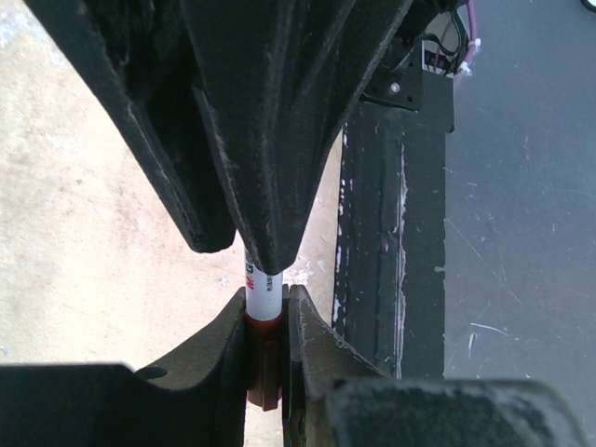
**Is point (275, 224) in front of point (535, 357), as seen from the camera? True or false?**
true

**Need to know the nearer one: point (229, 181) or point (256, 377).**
point (229, 181)

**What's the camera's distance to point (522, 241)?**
42.5 centimetres

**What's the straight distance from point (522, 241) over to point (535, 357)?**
11.8 centimetres

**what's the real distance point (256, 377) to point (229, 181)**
7.3 centimetres

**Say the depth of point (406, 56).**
39.3 centimetres

